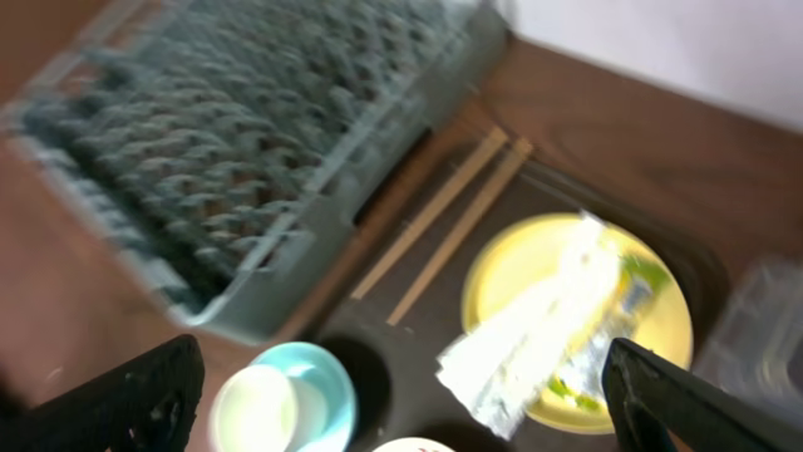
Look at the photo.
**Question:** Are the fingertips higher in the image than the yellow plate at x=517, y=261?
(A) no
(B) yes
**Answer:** (A) no

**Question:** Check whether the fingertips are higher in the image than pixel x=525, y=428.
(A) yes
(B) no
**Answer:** (A) yes

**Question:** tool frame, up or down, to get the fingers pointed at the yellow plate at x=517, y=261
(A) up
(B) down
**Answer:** (B) down

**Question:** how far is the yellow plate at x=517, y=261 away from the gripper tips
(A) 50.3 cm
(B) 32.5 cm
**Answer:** (B) 32.5 cm

